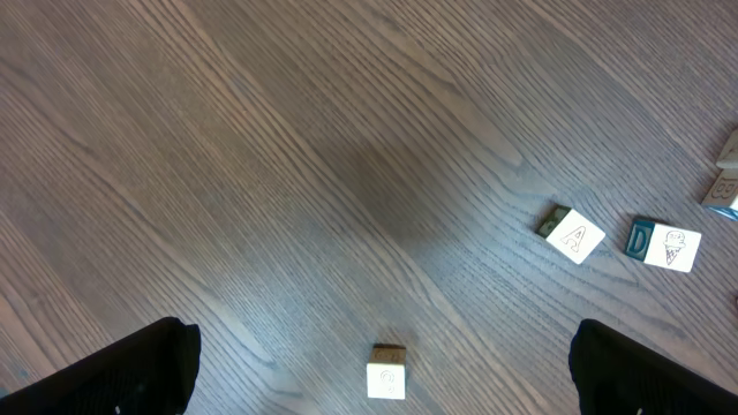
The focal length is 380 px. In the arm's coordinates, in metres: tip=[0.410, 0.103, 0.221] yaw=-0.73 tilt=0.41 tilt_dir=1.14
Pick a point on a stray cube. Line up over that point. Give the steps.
Stray cube: pixel (385, 367)
Spot straight below the gripper: (403, 231)
Gap right in the picture ≈ -0.011 m
Gap up in the picture ≈ -0.108 m
Picture right, in the arm's axes = (cos(yaw), sin(yaw)) = (cos(-0.73), sin(-0.73)) = (0.745, -0.667)
Picture up, in the arm's axes = (-sin(yaw), cos(yaw)) = (0.667, 0.745)
Move = gap right × picture right + gap up × picture up = -0.011 × (0.745, -0.667) + (-0.108) × (0.667, 0.745) = (-0.080, -0.073) m
Goal = tip + move = (0.410, 0.103) + (-0.080, -0.073) = (0.330, 0.030) m
Distance to move = √((-0.080)² + (-0.073)²) = 0.108 m
Already lined up (within 0.02 m)? 0.108 ≥ 0.02, so no
